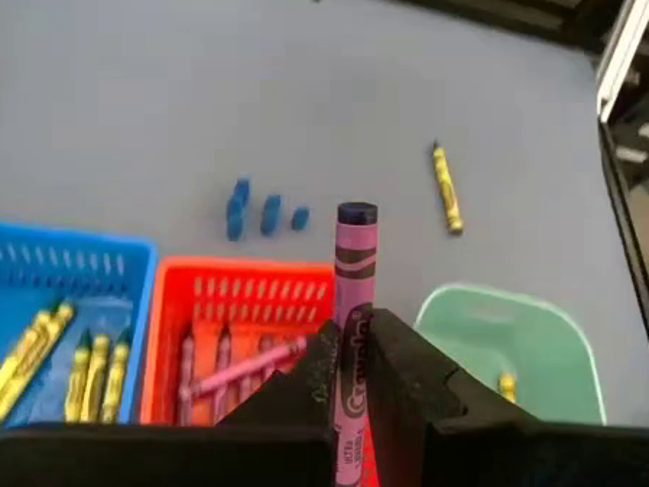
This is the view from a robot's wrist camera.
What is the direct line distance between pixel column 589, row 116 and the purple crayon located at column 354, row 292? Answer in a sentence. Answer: It comes to 49.2cm.
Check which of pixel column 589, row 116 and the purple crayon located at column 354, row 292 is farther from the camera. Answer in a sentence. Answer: Pixel column 589, row 116 sits farther back.
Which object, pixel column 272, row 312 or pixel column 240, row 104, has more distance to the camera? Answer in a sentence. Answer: Pixel column 240, row 104 is the farther one.
